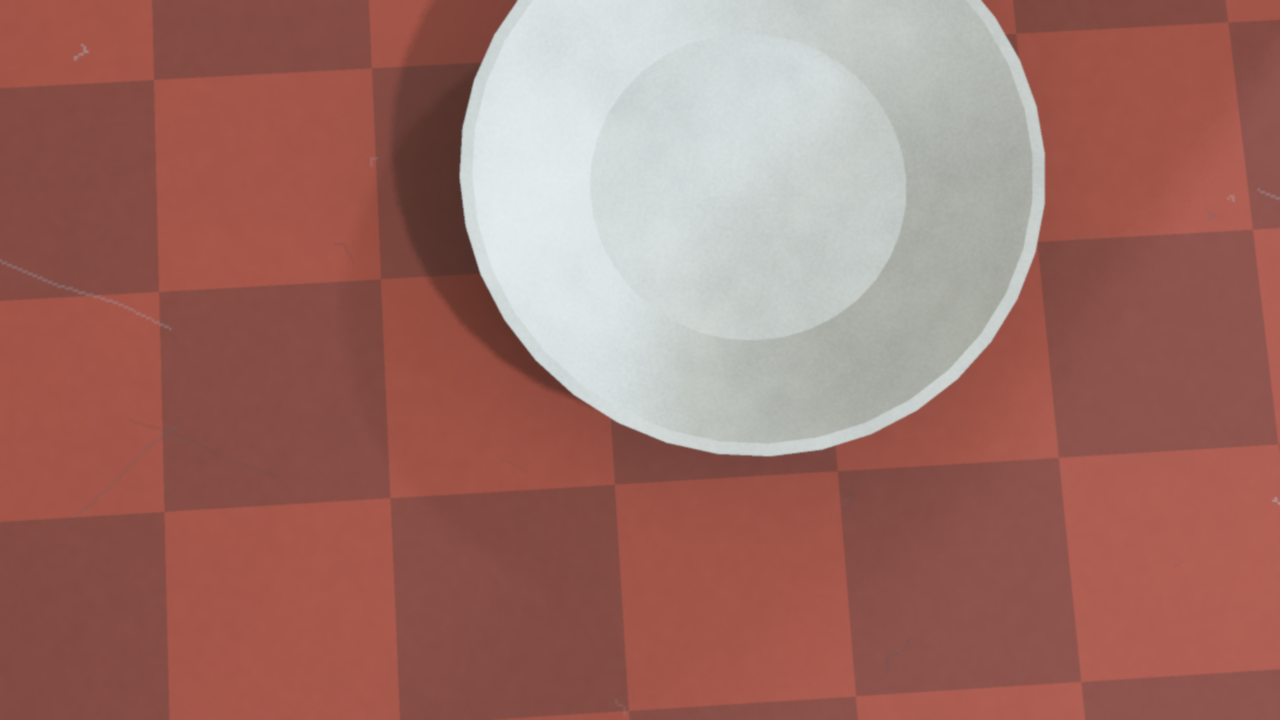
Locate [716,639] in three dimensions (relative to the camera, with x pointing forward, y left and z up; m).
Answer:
(0.542, -0.019, -0.068)

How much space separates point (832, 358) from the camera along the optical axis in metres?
0.55

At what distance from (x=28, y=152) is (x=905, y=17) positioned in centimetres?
22.4

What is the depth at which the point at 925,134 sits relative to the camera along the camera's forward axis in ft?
1.83

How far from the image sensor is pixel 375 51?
0.57 meters

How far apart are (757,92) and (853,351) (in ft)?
0.24

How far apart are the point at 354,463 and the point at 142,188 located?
89mm

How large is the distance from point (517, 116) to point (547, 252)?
3.5cm

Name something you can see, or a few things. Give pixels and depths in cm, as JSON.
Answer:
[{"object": "plate", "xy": [753, 207], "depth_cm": 55.8}]

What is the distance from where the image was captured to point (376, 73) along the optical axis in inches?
22.30

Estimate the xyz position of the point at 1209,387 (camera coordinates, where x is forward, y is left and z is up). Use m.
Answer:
(0.556, -0.143, -0.007)

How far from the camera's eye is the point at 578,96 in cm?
55.8

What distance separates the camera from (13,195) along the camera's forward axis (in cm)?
55.8

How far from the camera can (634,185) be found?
55.8cm

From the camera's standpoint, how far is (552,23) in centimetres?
55.2
